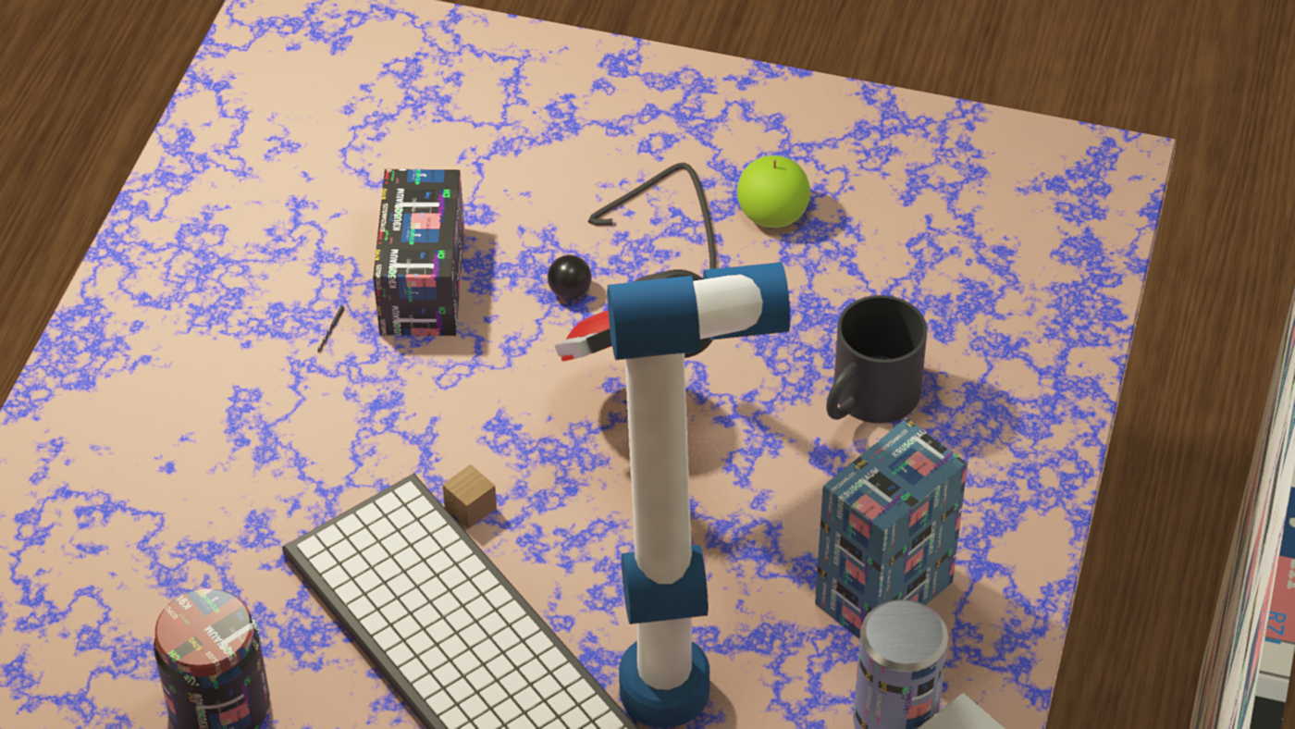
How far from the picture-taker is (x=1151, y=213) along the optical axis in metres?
2.647

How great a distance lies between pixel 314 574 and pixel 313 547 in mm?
26

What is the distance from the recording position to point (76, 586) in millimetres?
2378

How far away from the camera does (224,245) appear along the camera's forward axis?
8.615ft

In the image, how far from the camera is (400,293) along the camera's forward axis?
2.512m

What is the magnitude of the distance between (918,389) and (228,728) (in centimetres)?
65.6

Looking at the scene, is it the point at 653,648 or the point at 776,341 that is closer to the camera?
the point at 653,648

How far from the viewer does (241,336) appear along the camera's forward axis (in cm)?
255.5

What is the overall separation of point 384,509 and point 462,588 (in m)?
0.106

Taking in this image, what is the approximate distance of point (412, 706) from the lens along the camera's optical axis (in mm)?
2289

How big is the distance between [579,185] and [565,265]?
0.466 ft

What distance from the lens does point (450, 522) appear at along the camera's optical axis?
2.402 metres

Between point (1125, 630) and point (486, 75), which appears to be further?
point (1125, 630)

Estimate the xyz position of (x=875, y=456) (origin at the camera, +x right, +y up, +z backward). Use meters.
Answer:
(0.177, -0.072, -2.263)

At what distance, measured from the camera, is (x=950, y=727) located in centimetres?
222.8

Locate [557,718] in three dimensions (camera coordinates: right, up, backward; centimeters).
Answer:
(-7.1, -27.7, -227.6)

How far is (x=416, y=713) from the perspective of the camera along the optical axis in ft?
7.507

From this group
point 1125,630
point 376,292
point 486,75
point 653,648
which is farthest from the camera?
point 1125,630

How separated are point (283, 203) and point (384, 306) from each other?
19.5 cm

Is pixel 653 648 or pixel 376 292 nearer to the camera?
pixel 653 648

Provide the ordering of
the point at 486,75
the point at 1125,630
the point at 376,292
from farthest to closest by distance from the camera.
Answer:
1. the point at 1125,630
2. the point at 486,75
3. the point at 376,292

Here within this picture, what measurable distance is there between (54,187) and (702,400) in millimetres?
1584

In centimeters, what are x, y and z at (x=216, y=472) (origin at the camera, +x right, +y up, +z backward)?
(-36.3, -9.1, -245.6)
